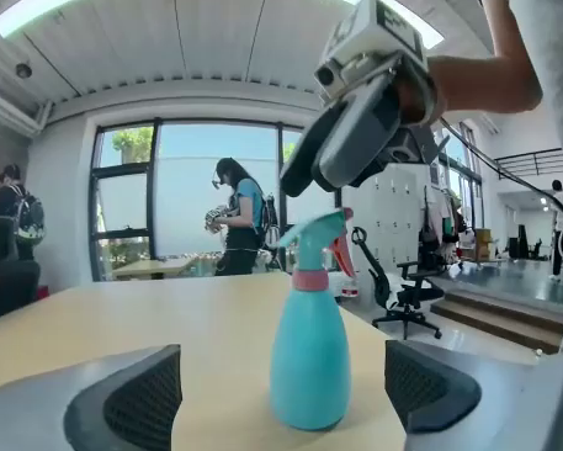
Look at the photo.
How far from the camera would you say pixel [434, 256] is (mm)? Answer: 2676
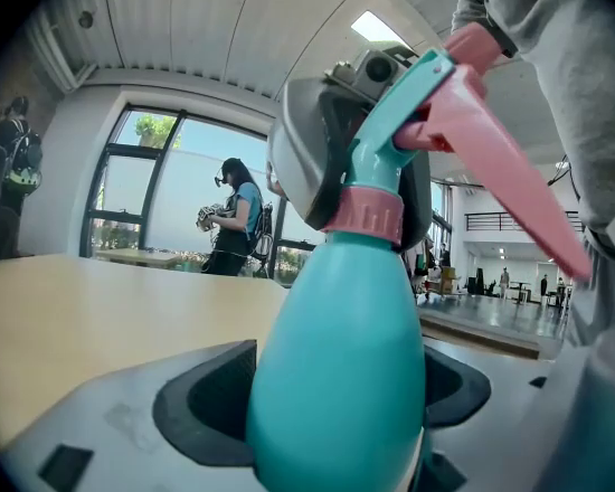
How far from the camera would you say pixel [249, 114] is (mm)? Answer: 1852
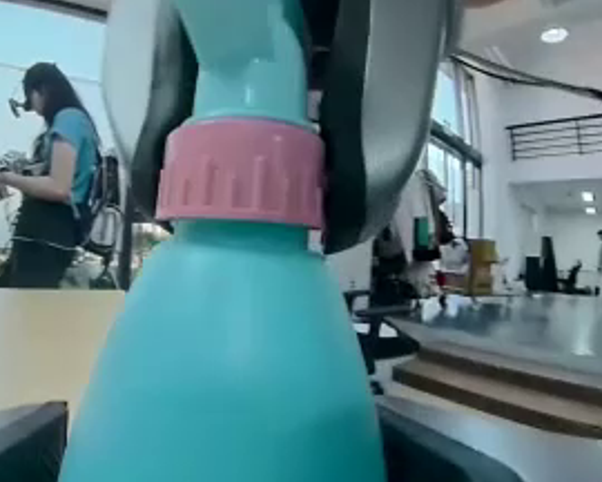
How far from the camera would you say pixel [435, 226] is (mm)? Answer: 3835
